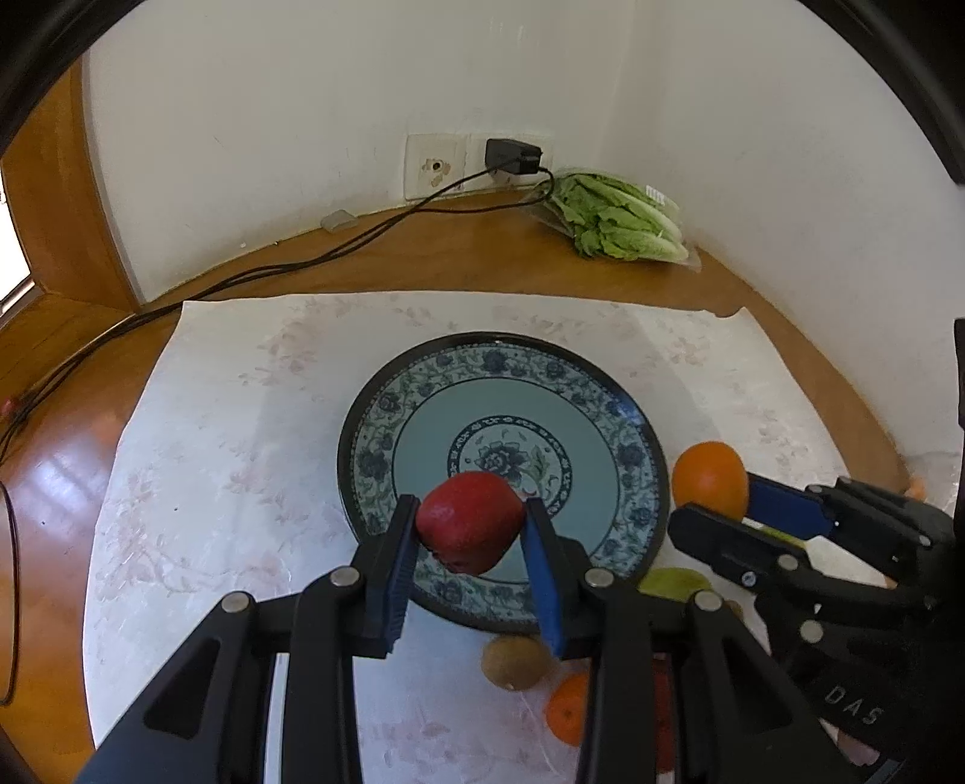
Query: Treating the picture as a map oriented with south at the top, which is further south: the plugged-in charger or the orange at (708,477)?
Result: The plugged-in charger.
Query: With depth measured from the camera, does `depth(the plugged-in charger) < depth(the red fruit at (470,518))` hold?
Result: No.
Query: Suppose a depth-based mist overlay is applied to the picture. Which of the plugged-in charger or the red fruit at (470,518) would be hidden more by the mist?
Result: The plugged-in charger.
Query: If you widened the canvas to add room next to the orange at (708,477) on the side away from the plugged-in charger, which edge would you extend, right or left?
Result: Right.
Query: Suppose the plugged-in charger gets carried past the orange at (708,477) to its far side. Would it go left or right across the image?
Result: Right.
